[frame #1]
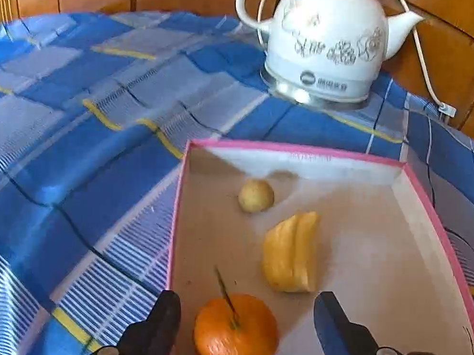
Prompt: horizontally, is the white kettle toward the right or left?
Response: right

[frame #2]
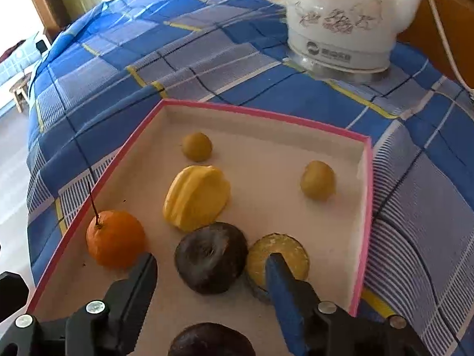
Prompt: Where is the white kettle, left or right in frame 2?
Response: right

